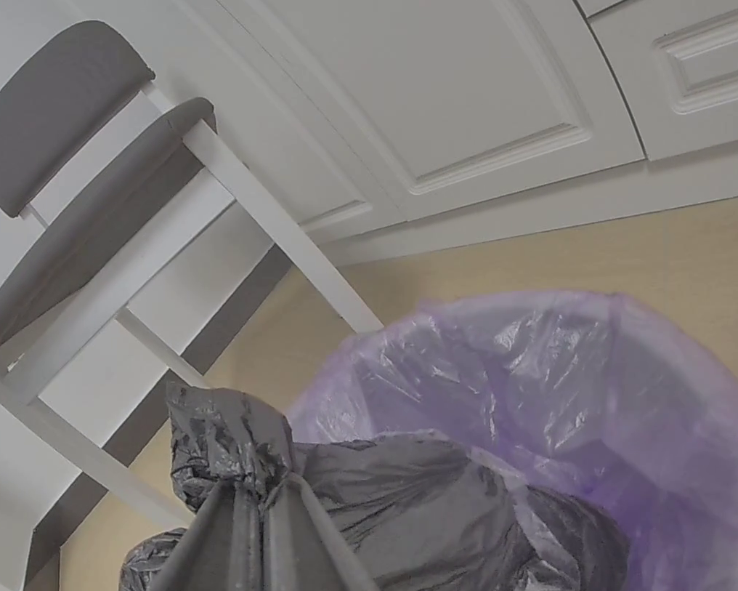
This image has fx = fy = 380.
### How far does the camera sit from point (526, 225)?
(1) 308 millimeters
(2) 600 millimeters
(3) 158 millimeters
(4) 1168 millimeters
(2)

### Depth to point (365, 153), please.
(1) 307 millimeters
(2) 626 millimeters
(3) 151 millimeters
(2)

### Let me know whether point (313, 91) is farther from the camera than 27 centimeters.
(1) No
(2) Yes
(2)

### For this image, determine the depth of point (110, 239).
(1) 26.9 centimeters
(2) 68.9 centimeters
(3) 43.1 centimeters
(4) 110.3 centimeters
(1)

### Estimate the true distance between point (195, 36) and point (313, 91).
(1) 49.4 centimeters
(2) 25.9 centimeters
(2)

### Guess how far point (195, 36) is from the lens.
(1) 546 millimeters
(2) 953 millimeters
(1)

